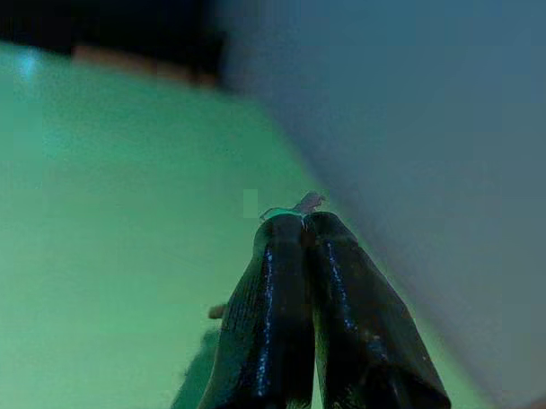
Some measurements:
Operator: Which one is closer up, pixel x=148, y=252 or pixel x=9, y=326?
Robot: Pixel x=9, y=326
Operator: How much distance lies between pixel x=9, y=326 and pixel x=270, y=256, point to point? Round it.
Robot: 21 cm
Operator: Which of pixel x=271, y=293 and pixel x=145, y=392 is at the front, depth-wise?
Robot: Pixel x=271, y=293
